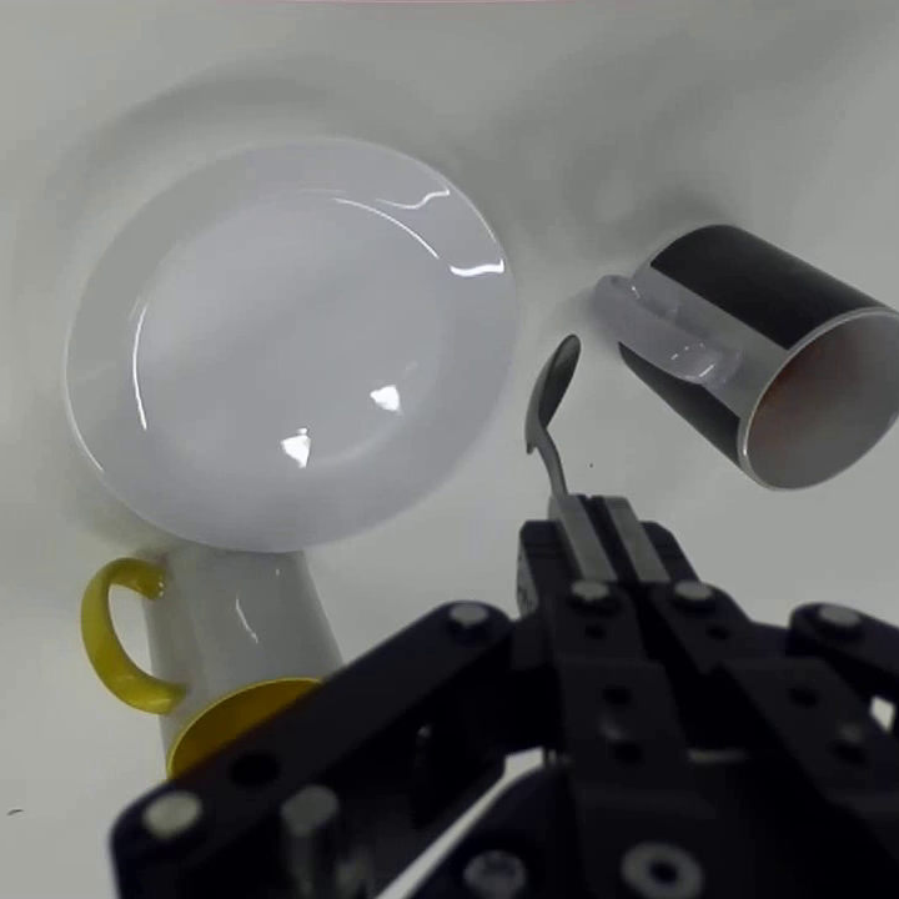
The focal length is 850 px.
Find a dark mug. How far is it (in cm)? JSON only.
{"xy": [754, 342], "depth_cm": 34.0}
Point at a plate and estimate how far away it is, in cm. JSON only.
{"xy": [285, 362], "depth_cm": 36.4}
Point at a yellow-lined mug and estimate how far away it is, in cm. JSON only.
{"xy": [241, 623], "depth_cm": 36.1}
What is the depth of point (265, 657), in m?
0.34
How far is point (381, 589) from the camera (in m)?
0.46
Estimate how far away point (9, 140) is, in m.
0.28
